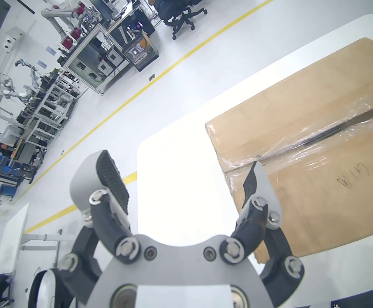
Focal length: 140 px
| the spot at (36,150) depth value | 12.5 feet |
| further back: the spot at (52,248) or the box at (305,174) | The spot at (52,248) |
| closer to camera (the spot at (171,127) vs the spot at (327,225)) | The spot at (327,225) |
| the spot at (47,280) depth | 3.7 feet |
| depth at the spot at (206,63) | 5.4 feet |
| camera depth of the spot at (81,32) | 9.2 feet |
